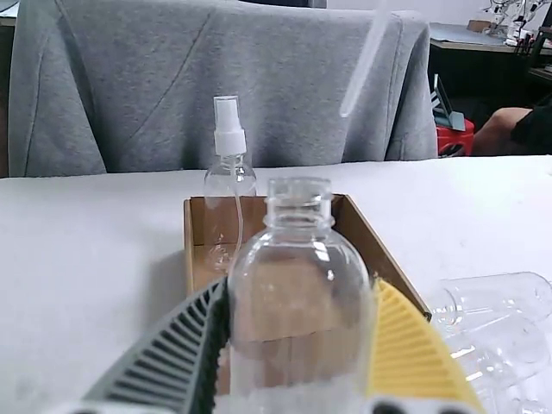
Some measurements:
From the viewpoint of this photo, the cardboard box at column 357, row 226 is 0.363 m away.
The point at column 241, row 137 lies at roughly 0.307 m from the camera.
Along the camera's viewing axis, the point at column 467, row 191 is 0.499 m out.
From where the picture was taken, the point at column 136, row 122 is about 0.480 m away.
Measured from the camera, the closer of the point at column 371, row 253 and the point at column 464, row 14 is the point at column 371, row 253.
The range from the camera to the point at column 107, row 70 is 0.442 m.
From the lens, the point at column 91, row 163 is about 0.495 m away.
